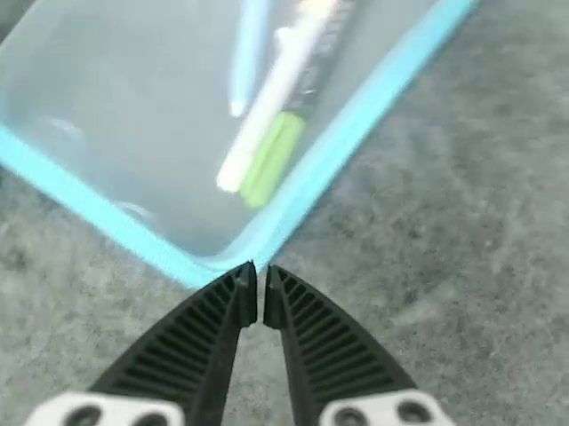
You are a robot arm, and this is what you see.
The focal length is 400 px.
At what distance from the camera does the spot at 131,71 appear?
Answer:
Around 6.6 inches.
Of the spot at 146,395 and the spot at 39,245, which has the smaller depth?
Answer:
The spot at 146,395.
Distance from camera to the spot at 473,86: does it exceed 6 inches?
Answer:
Yes.
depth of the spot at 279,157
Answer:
Around 7.1 inches.
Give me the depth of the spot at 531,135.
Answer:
Around 7.6 inches.
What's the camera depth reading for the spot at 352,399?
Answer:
Around 3.0 inches.
